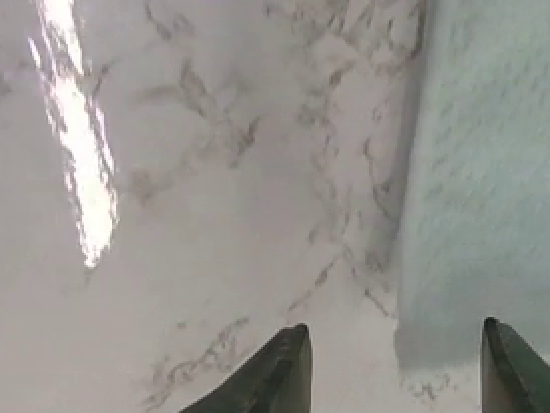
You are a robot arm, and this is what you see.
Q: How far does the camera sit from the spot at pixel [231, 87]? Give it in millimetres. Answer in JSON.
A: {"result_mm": 205}
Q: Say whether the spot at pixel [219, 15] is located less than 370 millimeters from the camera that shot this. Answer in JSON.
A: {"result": true}
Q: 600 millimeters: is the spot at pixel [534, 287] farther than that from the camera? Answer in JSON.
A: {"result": false}
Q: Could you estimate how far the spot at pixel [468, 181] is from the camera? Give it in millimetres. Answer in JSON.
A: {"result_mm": 217}
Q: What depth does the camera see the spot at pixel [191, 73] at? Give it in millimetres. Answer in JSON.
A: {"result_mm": 204}
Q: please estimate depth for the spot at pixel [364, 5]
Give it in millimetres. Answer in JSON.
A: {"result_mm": 200}
